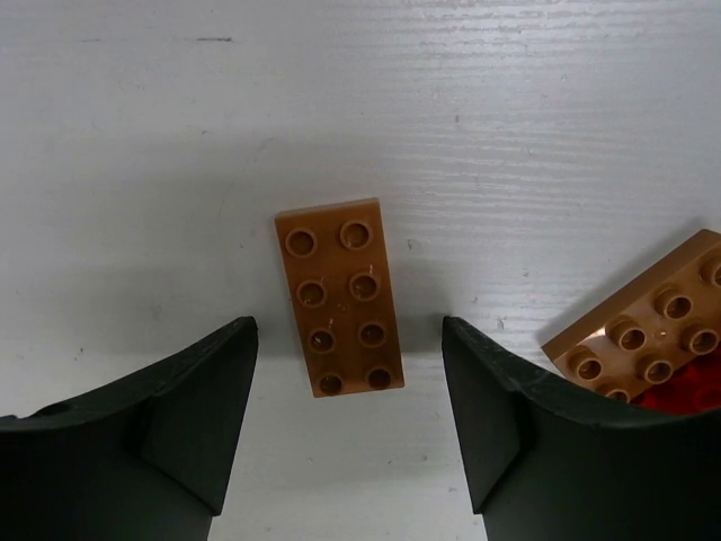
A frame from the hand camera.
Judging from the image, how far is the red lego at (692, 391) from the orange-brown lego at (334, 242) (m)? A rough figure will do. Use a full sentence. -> A straight line from the red lego at (692, 391) to the orange-brown lego at (334, 242) would be 0.12 m long.
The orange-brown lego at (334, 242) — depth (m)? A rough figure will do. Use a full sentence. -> The distance between the lens and the orange-brown lego at (334, 242) is 0.13 m.
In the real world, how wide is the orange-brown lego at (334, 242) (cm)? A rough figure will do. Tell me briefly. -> Edge to edge, the orange-brown lego at (334, 242) spans 3 cm.
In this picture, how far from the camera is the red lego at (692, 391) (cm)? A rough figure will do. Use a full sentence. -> Along the camera's viewing axis, the red lego at (692, 391) is 14 cm out.
